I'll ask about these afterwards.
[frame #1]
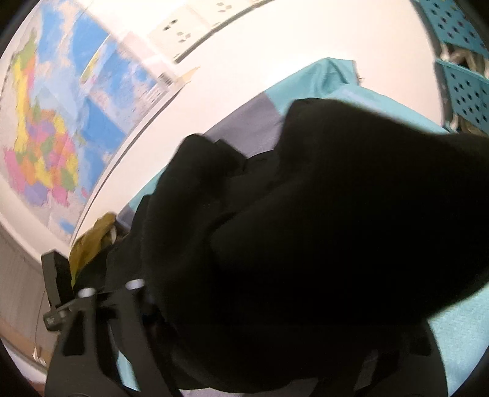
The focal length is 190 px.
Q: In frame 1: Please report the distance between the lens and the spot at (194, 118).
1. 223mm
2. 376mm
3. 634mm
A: 2
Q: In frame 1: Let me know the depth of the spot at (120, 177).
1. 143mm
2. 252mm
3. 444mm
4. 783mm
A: 3
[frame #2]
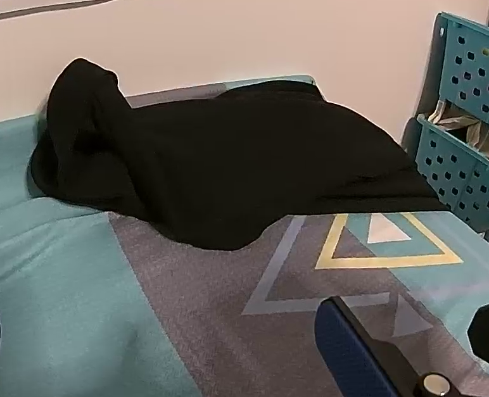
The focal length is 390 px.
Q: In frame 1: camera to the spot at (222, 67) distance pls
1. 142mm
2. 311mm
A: 2
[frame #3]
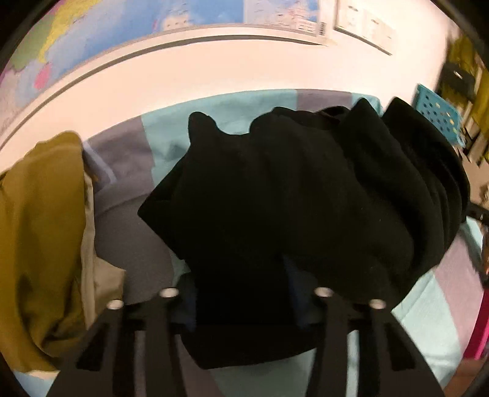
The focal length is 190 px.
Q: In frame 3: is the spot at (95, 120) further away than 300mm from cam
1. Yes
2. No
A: 2
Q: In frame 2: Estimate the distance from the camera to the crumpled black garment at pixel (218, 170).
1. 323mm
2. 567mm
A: 1
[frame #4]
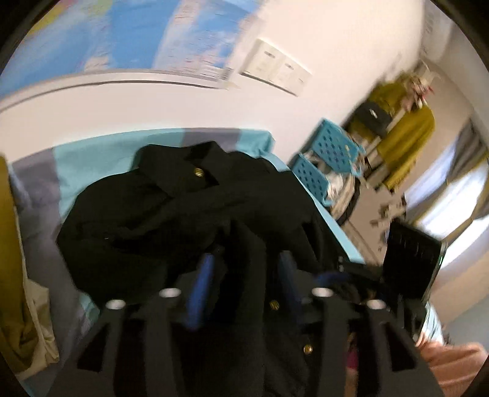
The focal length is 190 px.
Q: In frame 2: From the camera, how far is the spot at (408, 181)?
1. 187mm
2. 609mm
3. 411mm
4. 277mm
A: 3
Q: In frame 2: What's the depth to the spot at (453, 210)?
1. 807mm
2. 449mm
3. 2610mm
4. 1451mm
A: 1
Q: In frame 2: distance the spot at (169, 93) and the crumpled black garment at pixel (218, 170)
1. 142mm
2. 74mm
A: 1
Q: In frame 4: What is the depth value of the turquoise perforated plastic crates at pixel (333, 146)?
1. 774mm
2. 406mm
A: 1
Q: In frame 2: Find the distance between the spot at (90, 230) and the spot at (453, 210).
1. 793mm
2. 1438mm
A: 1
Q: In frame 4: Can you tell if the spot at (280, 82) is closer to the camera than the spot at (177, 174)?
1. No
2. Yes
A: 1
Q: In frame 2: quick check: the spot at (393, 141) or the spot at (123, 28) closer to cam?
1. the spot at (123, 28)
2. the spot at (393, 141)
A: 1
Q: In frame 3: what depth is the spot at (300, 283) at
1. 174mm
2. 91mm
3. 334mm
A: 2
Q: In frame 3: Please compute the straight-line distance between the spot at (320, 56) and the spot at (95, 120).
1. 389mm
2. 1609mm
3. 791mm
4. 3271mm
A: 1
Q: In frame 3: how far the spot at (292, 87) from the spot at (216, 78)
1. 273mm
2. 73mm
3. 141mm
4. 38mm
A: 3
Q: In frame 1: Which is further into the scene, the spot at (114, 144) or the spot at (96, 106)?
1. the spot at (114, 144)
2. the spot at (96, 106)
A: 1
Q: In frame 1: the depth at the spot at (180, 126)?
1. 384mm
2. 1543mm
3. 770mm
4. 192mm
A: 1
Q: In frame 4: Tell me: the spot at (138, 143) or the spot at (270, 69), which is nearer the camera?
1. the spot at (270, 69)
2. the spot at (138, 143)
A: 2
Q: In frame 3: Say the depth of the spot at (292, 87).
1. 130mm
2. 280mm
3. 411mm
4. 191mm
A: 2
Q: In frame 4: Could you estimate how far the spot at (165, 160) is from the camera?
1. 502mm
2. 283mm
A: 2
